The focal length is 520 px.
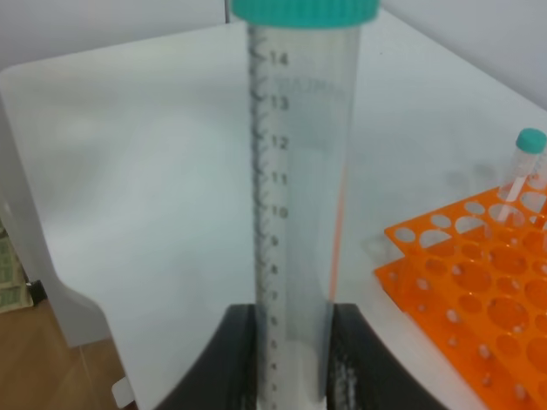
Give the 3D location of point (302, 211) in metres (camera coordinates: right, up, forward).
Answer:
(0.005, -0.001, 0.085)

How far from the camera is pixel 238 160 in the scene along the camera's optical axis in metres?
0.564

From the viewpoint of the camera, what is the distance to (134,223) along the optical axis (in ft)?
1.598

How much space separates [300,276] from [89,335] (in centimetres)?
122.3

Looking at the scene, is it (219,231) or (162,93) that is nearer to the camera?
(219,231)

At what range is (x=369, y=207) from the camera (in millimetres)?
520

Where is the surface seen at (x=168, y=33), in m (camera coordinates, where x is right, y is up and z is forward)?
(-0.156, 0.255, 0.786)

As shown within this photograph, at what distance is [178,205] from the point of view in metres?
0.507

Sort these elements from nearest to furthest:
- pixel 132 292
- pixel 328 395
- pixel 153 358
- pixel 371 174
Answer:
pixel 328 395 < pixel 153 358 < pixel 132 292 < pixel 371 174

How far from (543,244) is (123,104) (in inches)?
18.57

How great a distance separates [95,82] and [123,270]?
0.320 meters

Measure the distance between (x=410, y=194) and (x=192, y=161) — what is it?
9.04 inches

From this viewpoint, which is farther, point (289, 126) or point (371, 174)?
point (371, 174)

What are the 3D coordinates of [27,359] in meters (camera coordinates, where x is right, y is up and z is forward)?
(-0.556, -0.350, 1.191)

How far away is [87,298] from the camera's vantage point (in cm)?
42.3

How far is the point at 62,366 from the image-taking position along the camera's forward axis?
118.0cm

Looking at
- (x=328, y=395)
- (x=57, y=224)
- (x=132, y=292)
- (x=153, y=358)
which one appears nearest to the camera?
(x=328, y=395)

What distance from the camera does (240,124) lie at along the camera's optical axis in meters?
0.616

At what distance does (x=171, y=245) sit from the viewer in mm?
468

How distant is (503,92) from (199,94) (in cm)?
39.7

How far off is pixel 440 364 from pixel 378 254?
11.3cm

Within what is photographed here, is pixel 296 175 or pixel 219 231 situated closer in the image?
pixel 296 175

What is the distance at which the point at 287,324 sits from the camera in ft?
0.317
